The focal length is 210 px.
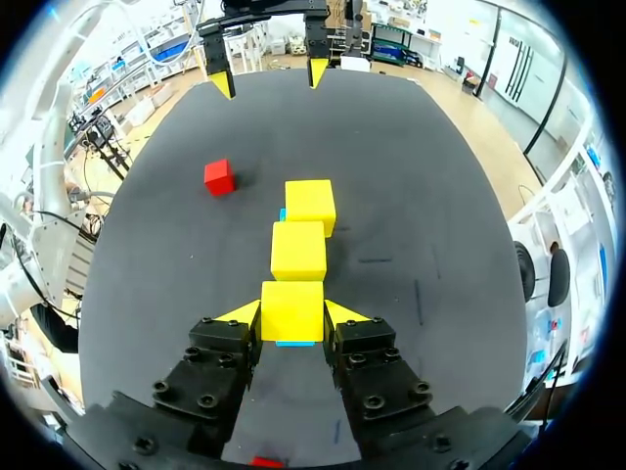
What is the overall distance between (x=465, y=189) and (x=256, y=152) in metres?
0.316

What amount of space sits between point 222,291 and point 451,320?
240 millimetres

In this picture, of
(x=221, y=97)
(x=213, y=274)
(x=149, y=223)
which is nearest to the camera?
(x=213, y=274)

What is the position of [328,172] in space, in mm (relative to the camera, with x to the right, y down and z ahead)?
(35, -70, 252)

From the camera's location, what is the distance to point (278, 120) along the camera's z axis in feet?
1.027

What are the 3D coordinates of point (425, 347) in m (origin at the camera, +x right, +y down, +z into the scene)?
(0.122, 0.116, 0.150)

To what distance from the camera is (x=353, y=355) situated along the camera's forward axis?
6.1 cm

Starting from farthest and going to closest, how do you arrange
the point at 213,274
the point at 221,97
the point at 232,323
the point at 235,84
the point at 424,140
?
1. the point at 235,84
2. the point at 221,97
3. the point at 424,140
4. the point at 213,274
5. the point at 232,323

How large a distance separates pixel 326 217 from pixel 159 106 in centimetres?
325.3

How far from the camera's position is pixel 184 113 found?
366 mm

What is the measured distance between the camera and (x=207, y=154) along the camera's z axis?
284 millimetres

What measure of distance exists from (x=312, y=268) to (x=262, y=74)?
547 mm

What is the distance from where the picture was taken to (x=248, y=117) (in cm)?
32.3

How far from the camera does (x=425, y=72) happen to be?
239.7cm

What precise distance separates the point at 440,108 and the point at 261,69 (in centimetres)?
254.9

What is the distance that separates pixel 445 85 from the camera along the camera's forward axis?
2182 mm

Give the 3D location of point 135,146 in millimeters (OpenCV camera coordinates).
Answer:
(-1839, -917, 1623)

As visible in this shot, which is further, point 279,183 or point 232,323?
point 279,183

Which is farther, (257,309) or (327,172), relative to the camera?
(327,172)

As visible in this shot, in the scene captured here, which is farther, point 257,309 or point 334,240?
point 334,240

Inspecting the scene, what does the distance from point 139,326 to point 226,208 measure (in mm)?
184

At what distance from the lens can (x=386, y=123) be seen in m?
0.303

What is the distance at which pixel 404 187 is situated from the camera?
0.237m
